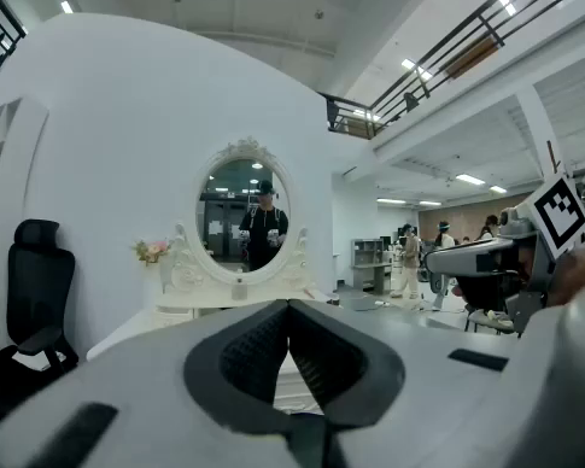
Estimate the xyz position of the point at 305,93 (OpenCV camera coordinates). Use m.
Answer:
(0.095, -0.917, 0.983)

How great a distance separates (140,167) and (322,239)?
1.01 meters

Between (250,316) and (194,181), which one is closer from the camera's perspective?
(250,316)

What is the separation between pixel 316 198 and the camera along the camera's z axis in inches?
38.05

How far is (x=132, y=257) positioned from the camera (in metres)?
0.68

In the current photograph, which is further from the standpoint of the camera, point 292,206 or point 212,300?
point 292,206

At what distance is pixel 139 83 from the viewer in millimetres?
659

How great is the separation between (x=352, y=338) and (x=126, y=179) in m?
1.07

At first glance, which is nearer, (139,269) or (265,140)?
(139,269)

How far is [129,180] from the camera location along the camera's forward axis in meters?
0.68

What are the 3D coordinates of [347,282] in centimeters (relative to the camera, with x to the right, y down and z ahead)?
(134.6, 120.6, 434.5)

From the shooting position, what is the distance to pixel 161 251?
653 mm

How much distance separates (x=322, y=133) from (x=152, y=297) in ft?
4.13

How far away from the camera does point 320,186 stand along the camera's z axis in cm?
97.9

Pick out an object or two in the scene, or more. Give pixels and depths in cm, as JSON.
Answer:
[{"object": "table", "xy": [206, 298], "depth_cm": 73.8}]

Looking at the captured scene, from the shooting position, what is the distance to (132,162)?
2.217 feet

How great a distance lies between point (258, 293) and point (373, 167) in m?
3.63

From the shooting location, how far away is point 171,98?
0.72 metres
